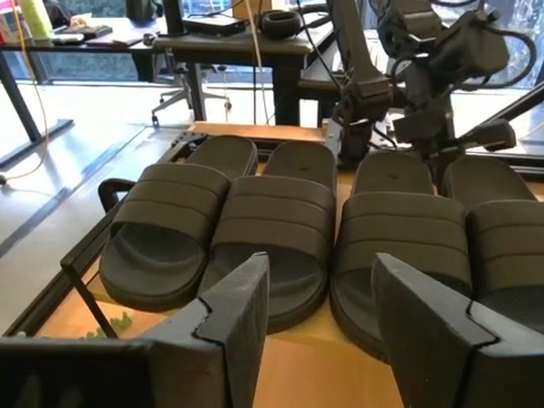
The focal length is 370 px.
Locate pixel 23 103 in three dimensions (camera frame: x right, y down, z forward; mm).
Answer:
(-1816, -733, 2698)

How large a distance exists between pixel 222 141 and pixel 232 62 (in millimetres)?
668

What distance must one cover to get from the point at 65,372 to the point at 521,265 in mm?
266

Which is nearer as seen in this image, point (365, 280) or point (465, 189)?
point (365, 280)

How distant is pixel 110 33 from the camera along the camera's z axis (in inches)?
81.94

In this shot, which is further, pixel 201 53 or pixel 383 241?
pixel 201 53

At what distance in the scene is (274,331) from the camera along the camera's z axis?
0.798 feet

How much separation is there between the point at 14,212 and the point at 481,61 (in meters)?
2.491

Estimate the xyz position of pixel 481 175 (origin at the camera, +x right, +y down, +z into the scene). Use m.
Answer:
(0.200, -0.028, 0.343)

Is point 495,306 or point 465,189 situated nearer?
point 495,306

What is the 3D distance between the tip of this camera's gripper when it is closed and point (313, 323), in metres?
0.155

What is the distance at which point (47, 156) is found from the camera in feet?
8.833

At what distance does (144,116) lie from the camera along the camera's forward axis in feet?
10.524

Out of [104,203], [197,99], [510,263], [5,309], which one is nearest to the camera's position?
[510,263]

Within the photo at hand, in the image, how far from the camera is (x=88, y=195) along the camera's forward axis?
7.505 ft

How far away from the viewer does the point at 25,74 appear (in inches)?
137.79

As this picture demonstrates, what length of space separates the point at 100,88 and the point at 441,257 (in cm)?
408.2

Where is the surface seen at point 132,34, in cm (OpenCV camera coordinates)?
(-77.8, -94.3, 204.9)

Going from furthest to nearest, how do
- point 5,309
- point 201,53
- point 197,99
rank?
1. point 197,99
2. point 5,309
3. point 201,53

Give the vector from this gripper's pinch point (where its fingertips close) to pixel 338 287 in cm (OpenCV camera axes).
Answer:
(3.3, 3.8, 14.4)

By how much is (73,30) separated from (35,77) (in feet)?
5.917

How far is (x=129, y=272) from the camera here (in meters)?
0.272

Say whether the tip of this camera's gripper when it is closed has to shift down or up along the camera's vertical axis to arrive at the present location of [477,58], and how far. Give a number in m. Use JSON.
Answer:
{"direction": "up", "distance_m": 0.183}

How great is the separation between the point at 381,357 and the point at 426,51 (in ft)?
1.311

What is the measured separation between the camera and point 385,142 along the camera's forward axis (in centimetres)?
74.1

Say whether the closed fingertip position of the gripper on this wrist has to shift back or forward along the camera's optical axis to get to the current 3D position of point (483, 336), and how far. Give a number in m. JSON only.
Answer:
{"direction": "back", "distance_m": 0.051}

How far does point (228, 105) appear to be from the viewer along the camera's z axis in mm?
2930
